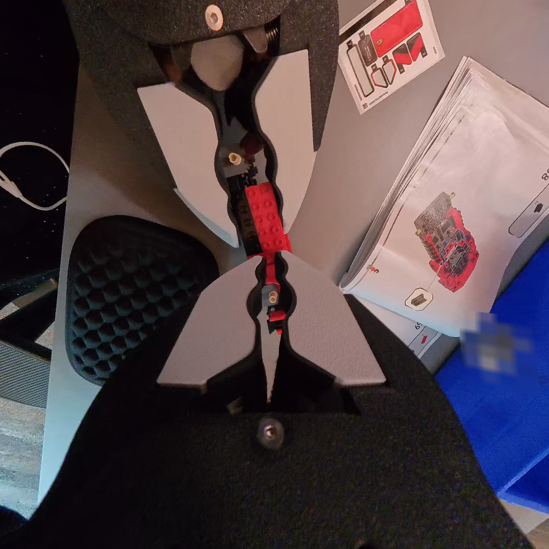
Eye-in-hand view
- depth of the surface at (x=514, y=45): 16 centimeters
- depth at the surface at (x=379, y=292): 21 centimeters
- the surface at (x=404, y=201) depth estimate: 19 centimeters
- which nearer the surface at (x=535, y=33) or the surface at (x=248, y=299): The surface at (x=248, y=299)
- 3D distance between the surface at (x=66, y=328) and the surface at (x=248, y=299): 23 centimeters
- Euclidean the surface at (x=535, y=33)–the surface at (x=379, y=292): 21 centimeters
